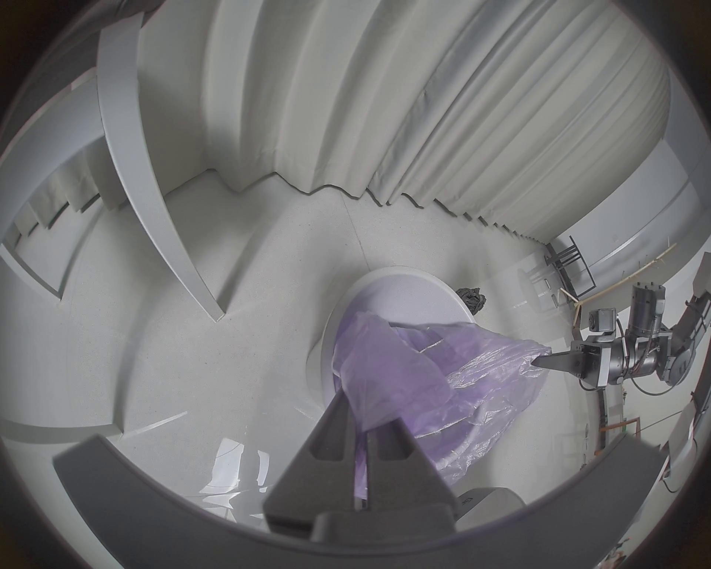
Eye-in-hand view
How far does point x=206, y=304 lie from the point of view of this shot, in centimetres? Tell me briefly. The estimated depth of point x=206, y=304 from the camera is 25.9 cm.
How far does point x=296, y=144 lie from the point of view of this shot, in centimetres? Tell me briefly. The estimated depth of point x=296, y=144 from the camera is 43.6 cm.
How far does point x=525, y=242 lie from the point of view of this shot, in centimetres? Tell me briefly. The estimated depth of point x=525, y=242 from the camera is 147.6 cm.
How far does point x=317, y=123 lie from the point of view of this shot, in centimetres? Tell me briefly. The estimated depth of point x=317, y=123 from the camera is 37.1 cm.
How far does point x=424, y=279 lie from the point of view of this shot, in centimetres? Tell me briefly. The estimated depth of point x=424, y=279 from the camera is 24.5 cm.
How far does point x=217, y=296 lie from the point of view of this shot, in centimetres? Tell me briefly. The estimated depth of point x=217, y=296 from the camera is 34.3 cm.
